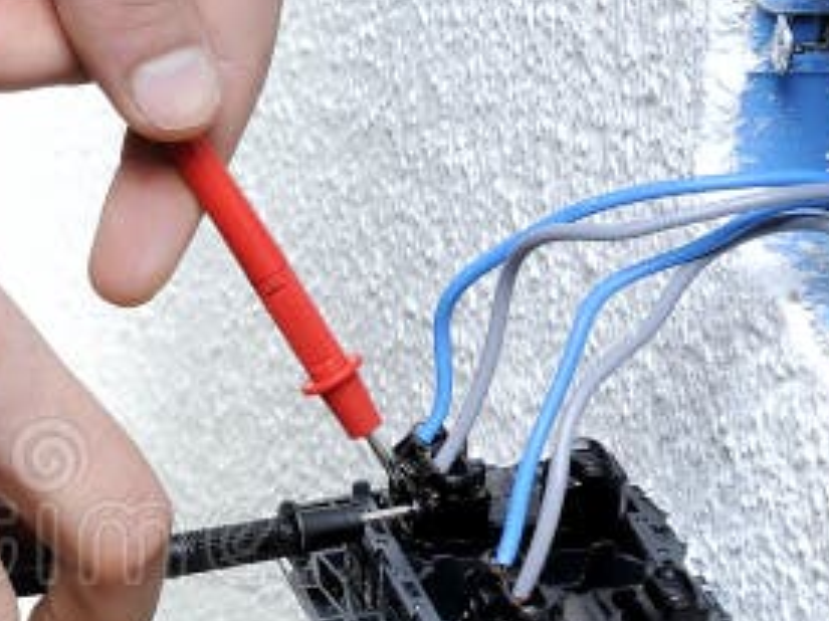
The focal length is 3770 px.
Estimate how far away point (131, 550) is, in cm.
65.2
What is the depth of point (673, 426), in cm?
67.9
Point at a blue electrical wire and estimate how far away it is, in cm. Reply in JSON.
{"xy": [583, 212], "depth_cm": 65.1}
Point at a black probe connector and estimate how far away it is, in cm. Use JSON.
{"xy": [212, 541], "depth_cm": 67.3}
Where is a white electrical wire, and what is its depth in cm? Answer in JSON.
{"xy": [601, 236], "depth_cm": 64.3}
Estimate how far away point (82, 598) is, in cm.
66.9
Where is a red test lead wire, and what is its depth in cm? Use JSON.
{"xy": [230, 227], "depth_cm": 69.3}
